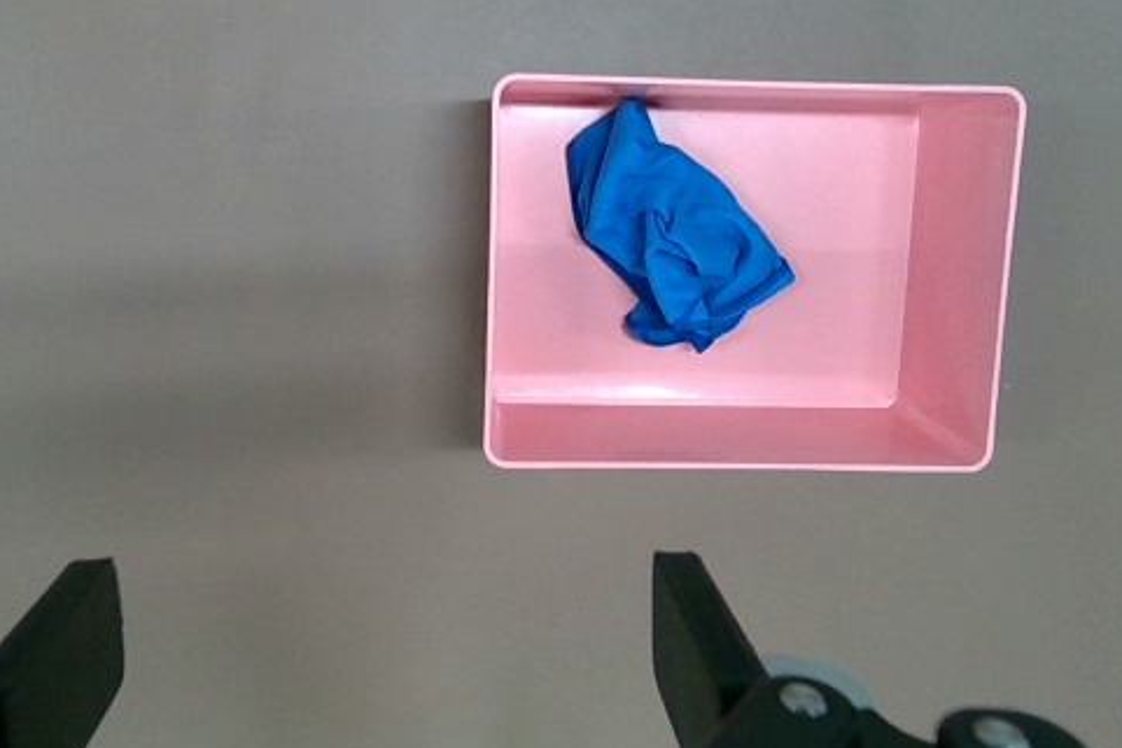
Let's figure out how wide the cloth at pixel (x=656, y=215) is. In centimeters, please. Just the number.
9.1

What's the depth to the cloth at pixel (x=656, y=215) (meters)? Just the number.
0.594

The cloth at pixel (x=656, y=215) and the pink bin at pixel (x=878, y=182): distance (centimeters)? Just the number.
17.8

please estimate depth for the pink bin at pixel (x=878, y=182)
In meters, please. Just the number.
0.641

